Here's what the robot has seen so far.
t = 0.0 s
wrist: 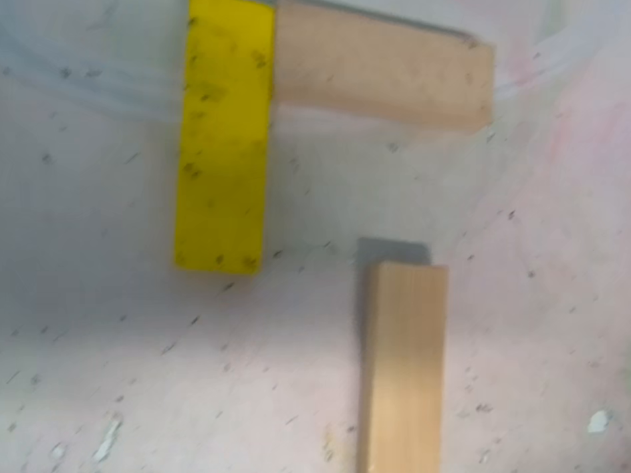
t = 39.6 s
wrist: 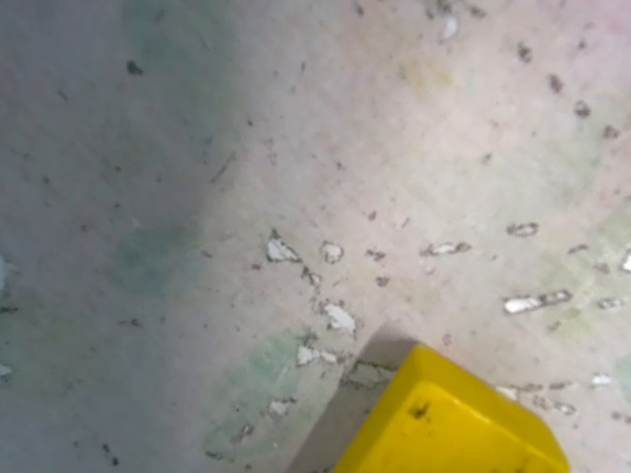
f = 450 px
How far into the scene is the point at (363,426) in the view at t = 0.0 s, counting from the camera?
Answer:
The depth of the point at (363,426) in the view at t = 0.0 s is 17.1 cm.
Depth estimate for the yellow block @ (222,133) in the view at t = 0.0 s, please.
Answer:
Looking through the camera, the yellow block @ (222,133) in the view at t = 0.0 s is about 16.5 cm away.
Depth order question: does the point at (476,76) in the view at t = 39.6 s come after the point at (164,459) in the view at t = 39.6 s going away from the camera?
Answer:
Nope
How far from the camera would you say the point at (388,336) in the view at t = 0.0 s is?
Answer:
The distance between the lens and the point at (388,336) in the view at t = 0.0 s is 16.8 cm.
